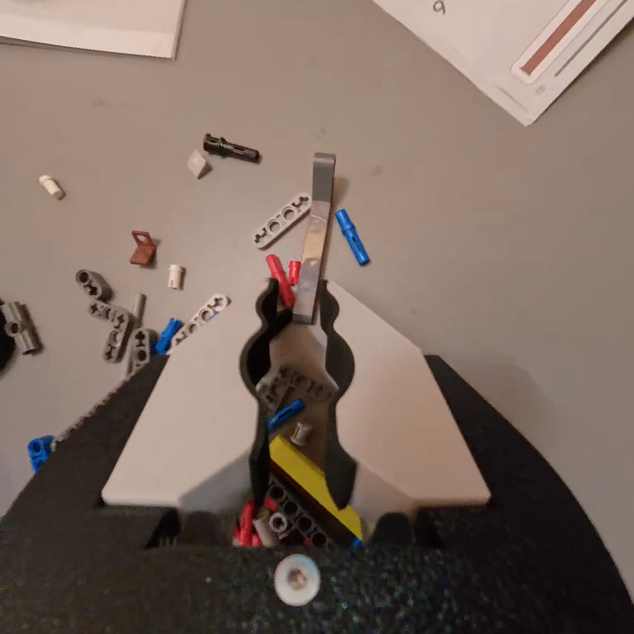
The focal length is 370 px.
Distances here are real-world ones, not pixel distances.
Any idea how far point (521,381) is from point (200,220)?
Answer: ~15.0 cm
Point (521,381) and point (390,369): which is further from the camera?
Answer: point (521,381)
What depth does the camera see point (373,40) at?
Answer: ~16.4 cm
